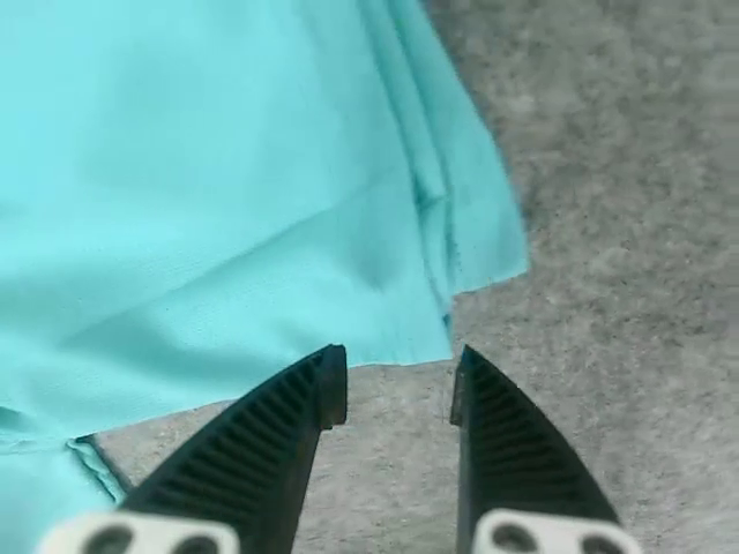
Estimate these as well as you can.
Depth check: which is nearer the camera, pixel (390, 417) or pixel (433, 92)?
Pixel (433, 92).

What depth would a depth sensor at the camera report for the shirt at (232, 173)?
14.5 cm.

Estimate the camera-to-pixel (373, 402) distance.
19.2 cm.

